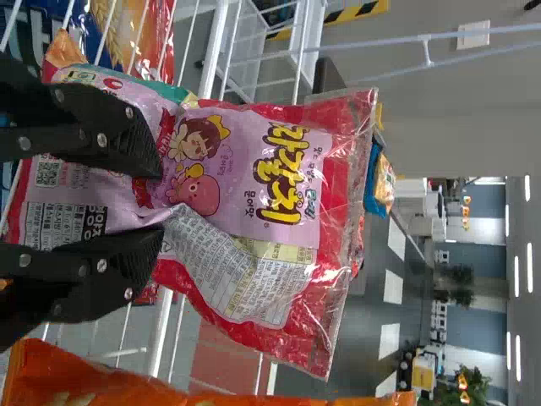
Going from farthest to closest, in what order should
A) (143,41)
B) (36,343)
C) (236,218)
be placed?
(143,41), (36,343), (236,218)

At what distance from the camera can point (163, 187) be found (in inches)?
6.04

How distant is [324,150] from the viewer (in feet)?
0.491

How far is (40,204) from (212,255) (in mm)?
83

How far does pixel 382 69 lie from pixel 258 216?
1.592 m

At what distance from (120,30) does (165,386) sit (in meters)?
0.259

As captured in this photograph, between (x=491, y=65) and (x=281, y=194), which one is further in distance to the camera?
(x=491, y=65)

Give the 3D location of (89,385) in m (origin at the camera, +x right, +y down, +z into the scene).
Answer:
(-0.106, 0.106, 0.189)

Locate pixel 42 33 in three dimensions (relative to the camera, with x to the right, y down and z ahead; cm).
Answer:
(-16.6, -12.0, 23.6)

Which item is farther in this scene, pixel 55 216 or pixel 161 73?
pixel 161 73

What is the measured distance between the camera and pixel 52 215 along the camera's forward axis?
14.8 centimetres

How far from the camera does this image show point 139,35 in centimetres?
26.9

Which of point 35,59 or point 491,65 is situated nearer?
point 35,59

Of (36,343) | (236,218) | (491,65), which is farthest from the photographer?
(491,65)

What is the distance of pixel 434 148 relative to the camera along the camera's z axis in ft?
5.489

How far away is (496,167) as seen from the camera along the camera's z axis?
69.92 inches

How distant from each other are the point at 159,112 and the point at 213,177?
4.1 centimetres

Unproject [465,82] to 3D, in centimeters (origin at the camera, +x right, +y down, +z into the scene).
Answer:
(78.8, -49.1, 136.2)

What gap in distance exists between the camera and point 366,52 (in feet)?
5.151

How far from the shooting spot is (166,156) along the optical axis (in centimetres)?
15.5

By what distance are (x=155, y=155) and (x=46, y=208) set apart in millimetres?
54

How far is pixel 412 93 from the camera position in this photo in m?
1.464

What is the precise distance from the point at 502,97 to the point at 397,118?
39.8 centimetres
